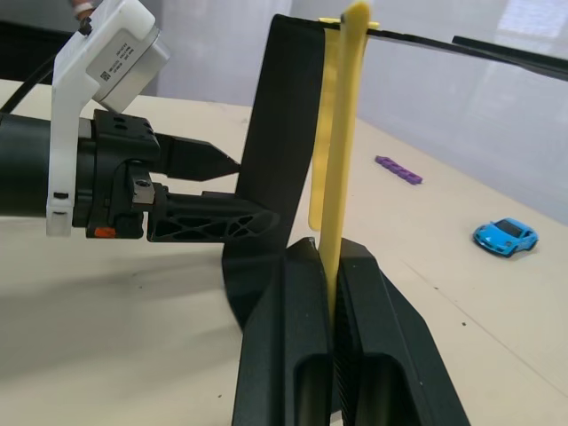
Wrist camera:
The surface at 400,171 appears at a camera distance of 56.8 centimeters.
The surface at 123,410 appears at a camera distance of 15.5 centimeters.
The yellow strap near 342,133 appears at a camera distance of 6.7 centimeters.
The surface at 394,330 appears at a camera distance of 6.2 centimeters.
